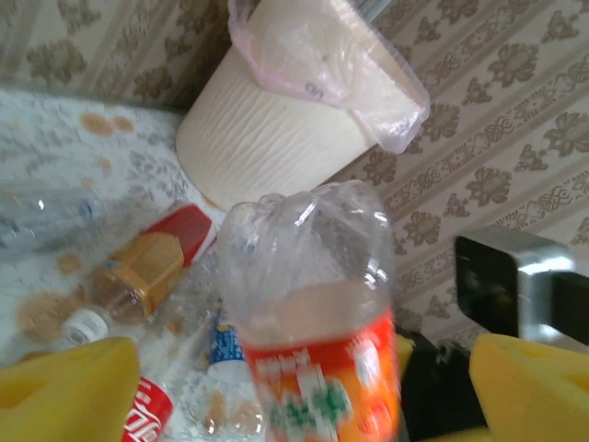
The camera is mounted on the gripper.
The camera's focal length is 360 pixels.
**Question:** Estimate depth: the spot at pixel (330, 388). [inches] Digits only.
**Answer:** 4.4

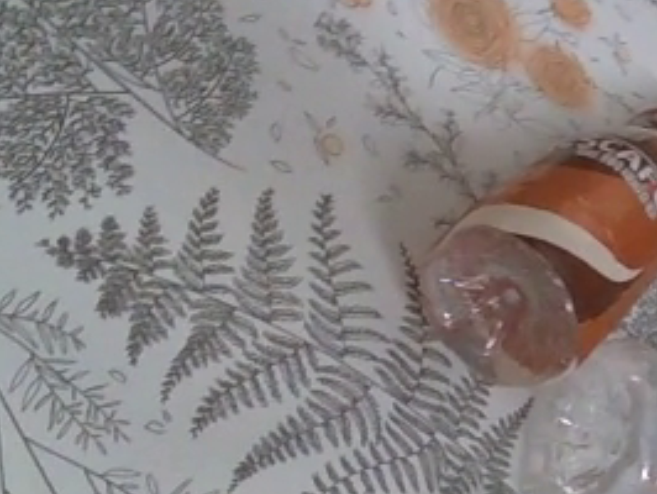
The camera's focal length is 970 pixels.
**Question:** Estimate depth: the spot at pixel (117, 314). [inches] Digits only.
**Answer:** 10.8

